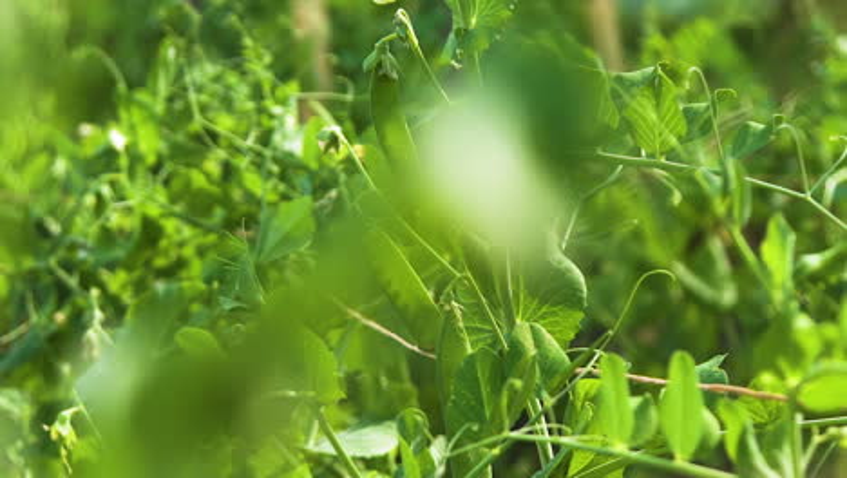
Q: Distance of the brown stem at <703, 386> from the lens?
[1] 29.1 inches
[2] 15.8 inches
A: 1
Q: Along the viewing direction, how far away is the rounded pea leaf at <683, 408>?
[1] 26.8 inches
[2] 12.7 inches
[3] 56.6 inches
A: 1
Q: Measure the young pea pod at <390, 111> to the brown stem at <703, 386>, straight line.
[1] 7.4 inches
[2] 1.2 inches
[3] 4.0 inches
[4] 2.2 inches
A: 1
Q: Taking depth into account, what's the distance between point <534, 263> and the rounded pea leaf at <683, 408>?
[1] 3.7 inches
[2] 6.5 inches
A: 2
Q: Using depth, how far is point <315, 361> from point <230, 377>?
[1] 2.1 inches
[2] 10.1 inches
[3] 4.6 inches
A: 1
